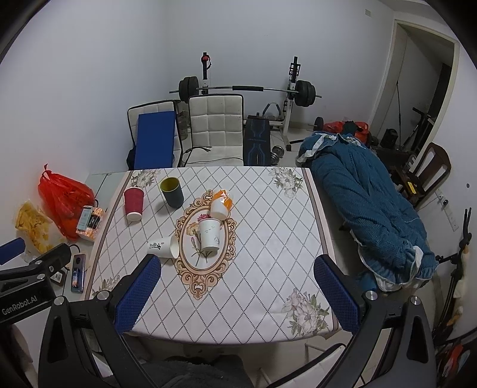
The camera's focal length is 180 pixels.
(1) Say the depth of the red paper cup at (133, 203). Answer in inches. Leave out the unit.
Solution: 23.7
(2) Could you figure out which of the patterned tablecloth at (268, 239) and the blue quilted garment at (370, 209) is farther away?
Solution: blue quilted garment
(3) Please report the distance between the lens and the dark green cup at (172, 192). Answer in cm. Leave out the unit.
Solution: 59.0
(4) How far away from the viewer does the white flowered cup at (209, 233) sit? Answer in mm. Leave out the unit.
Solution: 541
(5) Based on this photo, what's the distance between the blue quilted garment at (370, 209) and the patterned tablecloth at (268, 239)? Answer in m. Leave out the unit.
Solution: 0.939
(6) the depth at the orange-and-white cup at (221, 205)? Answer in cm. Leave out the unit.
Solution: 59.9
